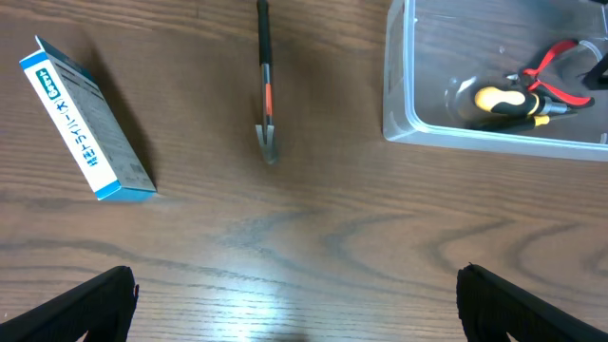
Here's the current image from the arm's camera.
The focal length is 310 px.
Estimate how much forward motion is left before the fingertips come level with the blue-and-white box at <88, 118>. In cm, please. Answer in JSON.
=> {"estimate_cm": 18}
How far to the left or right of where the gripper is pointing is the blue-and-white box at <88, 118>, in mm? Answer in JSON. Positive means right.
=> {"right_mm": -184}
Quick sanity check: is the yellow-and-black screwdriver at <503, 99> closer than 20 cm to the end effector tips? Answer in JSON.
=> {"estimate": false}
